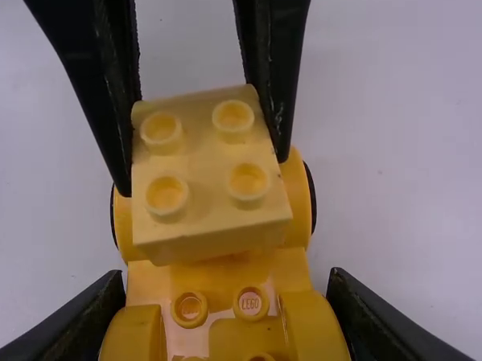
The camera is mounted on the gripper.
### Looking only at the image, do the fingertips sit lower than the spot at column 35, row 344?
No.

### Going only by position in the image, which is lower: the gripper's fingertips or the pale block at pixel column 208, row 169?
In the image, the gripper's fingertips appear lower than the pale block at pixel column 208, row 169.

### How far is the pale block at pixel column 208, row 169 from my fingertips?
Looks like 4.1 centimetres.

